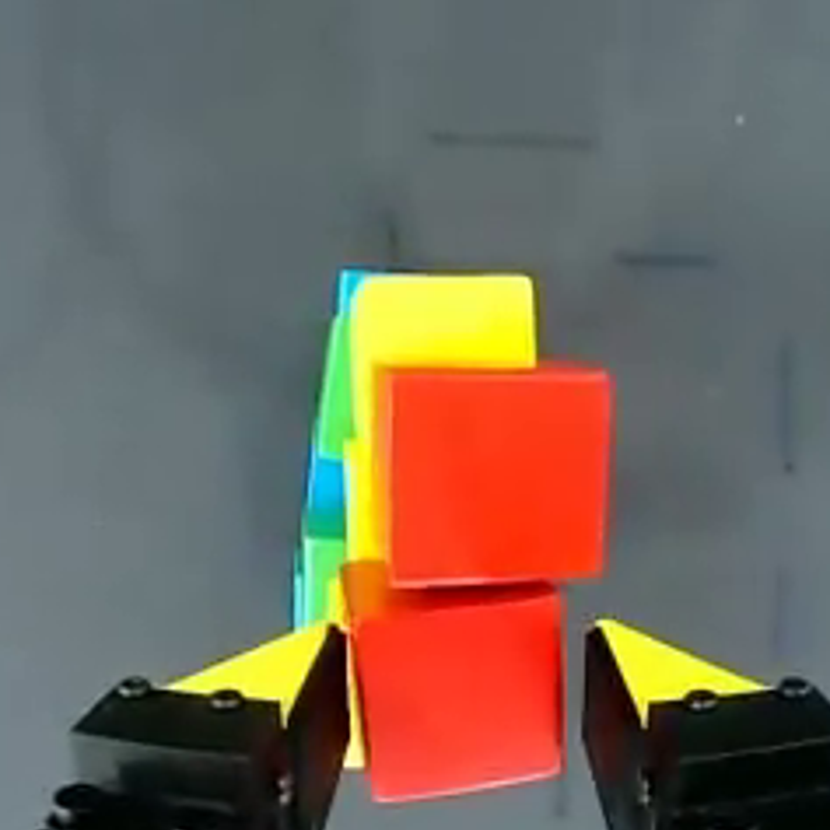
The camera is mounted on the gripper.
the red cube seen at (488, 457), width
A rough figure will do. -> Approx. 3 centimeters
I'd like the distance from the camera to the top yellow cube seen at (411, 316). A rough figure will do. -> Approx. 12 centimeters
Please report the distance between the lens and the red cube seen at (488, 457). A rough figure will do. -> Approx. 10 centimeters
